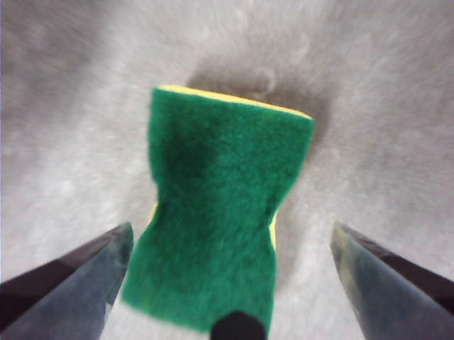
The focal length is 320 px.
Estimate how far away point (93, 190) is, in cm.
17.0
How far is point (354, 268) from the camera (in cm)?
11.2
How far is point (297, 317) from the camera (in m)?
0.17
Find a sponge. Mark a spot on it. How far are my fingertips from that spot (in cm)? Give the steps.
Where the fingertips would meet: at (232, 230), depth ≈ 13.4 cm
Sponge: at (220, 213), depth ≈ 13.1 cm
Forward = object depth - fingertip depth = 13.1 - 13.4 = -0.3 cm
Right of the fingertips ≈ -0.5 cm
Down from the fingertips ≈ -0.8 cm
Straight-line distance = √(forward² + right² + down²) = √((-0.3)² + (-0.5)² + (-0.8)²) = 1.0 cm
